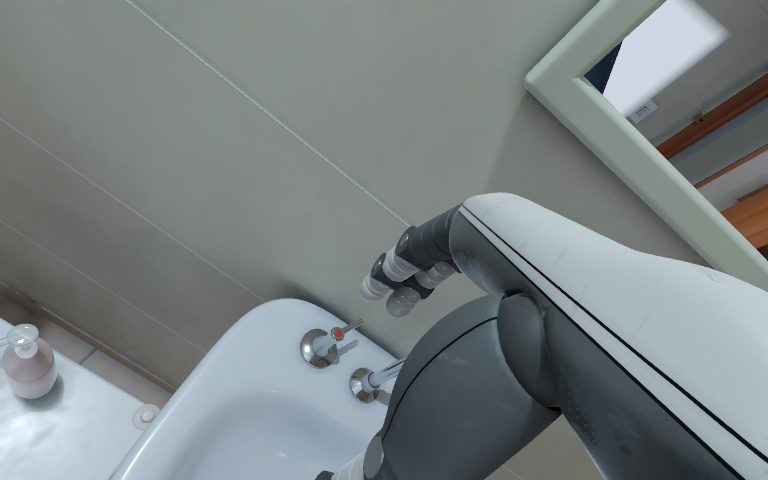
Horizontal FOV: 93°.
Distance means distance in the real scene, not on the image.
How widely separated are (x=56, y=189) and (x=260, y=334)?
18.68 inches

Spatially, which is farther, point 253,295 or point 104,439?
point 253,295

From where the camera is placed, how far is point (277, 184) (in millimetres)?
477

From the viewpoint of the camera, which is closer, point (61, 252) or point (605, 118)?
point (605, 118)

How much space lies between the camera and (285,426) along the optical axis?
1.761 ft

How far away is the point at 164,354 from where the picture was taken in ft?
3.125

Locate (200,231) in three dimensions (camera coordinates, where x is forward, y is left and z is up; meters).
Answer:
(0.588, 0.298, 0.014)

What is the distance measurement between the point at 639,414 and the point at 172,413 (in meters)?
0.483

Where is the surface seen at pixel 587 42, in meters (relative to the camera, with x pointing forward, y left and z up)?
(0.271, -0.152, 0.147)

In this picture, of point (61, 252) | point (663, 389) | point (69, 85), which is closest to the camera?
point (663, 389)

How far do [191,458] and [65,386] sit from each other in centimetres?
22.7

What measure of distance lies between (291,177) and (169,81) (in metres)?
0.178

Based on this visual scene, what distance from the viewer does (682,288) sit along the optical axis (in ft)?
0.240

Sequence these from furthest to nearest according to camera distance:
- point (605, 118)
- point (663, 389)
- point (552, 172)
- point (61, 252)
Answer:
point (61, 252) > point (552, 172) > point (605, 118) > point (663, 389)

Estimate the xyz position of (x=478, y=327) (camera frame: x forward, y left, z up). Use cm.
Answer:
(10.1, -2.6, -2.4)

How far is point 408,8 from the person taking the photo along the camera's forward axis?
31.2cm

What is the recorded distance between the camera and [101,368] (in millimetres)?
1050

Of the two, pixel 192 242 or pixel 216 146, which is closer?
pixel 216 146

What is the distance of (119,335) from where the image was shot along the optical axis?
3.174ft

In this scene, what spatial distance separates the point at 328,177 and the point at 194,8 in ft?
0.707

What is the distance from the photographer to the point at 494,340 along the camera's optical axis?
9.7cm

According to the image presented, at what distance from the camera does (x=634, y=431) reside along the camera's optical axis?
6.7cm

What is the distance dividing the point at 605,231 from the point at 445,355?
35.2 cm
